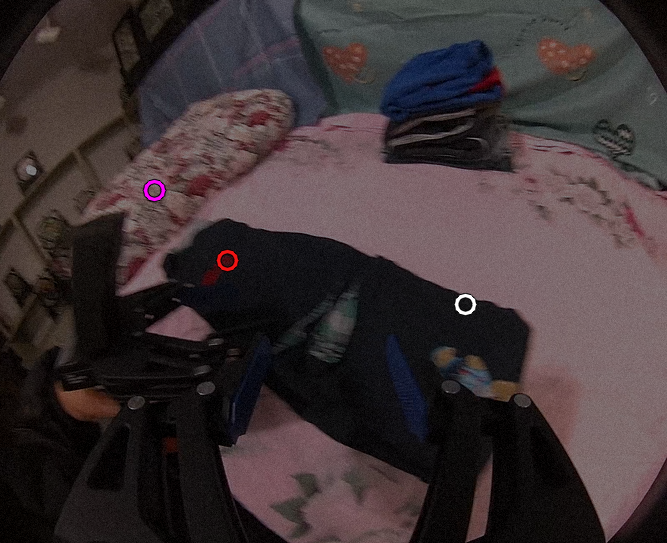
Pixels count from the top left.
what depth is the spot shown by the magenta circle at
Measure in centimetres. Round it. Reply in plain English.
It's about 49cm away.
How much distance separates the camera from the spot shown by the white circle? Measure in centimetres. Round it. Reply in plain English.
Maybe 20cm.
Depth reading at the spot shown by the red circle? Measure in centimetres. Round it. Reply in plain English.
It's 33cm away.
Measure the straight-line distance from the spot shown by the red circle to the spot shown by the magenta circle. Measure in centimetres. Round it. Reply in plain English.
My estimate is 37cm.
